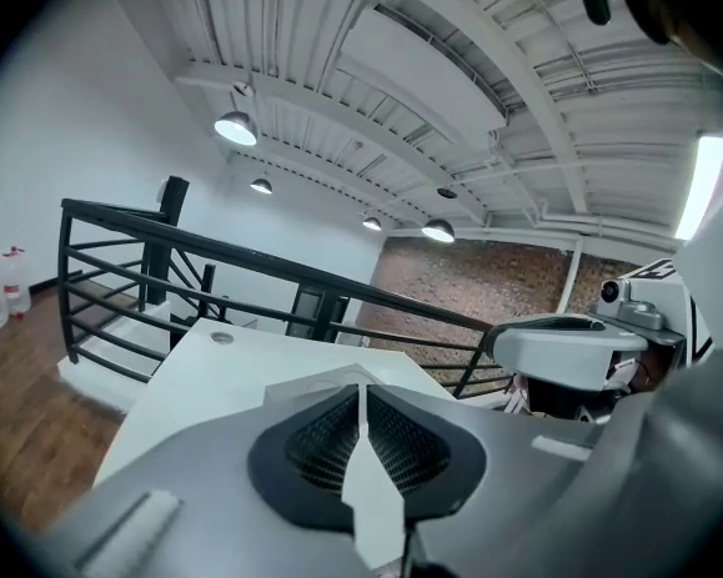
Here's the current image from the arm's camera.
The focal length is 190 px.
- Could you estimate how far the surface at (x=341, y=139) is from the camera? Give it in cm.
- 272.7 cm
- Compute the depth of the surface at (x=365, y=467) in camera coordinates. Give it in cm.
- 24.2 cm
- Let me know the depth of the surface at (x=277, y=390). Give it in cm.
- 26.7 cm
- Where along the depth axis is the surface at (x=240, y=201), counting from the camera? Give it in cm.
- 454.5 cm
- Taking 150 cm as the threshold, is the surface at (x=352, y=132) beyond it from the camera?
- Yes
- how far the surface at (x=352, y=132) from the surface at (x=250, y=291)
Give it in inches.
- 186.2 in
